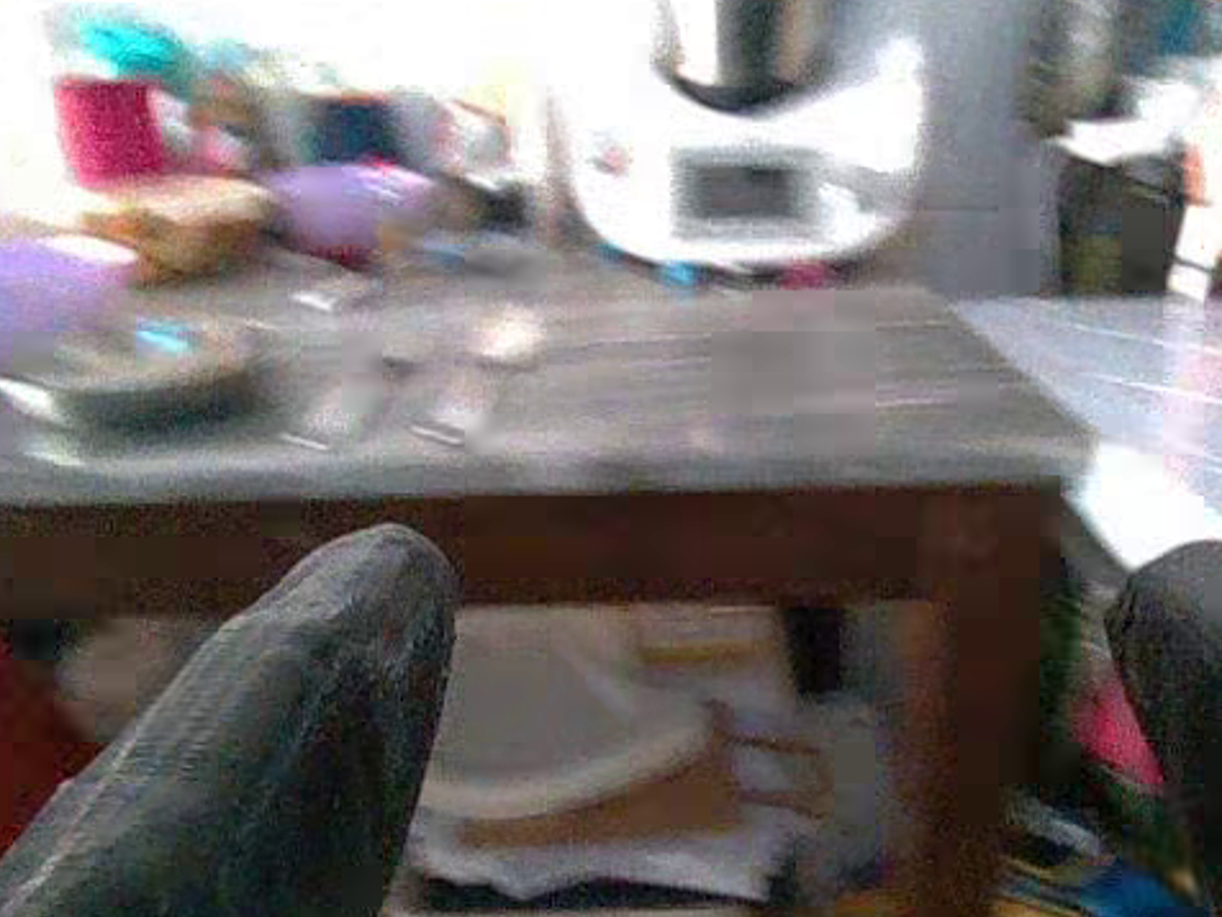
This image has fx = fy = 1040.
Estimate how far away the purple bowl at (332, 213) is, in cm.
86.7
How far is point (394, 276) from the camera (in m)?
0.82
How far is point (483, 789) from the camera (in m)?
0.89
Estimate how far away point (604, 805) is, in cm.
90.8
